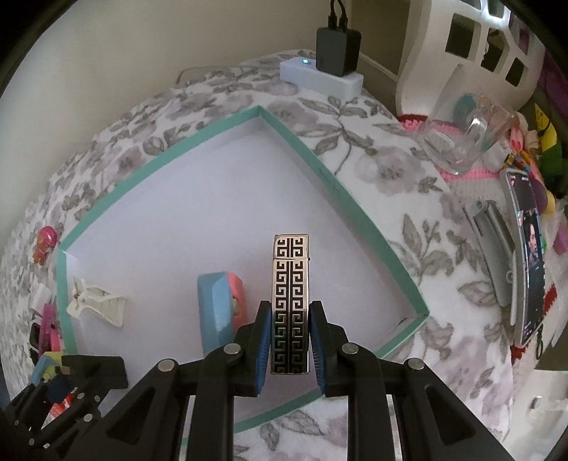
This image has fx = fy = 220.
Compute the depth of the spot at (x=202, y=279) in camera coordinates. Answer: Close to 116 mm.
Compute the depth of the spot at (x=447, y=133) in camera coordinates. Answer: Close to 194 mm.
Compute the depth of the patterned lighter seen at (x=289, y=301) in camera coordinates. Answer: Close to 114 mm.
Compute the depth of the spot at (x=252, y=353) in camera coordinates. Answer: Close to 77 mm.
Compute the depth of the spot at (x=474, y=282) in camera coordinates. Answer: Close to 138 mm.
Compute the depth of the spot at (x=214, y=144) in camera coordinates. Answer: Close to 195 mm.
